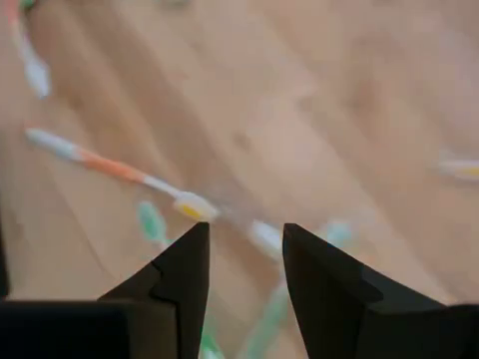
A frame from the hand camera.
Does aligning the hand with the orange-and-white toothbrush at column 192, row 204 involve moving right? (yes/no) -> no
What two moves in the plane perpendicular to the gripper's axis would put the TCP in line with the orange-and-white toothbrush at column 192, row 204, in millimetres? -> left 29 mm, then down 51 mm
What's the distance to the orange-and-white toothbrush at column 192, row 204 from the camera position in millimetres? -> 252 mm
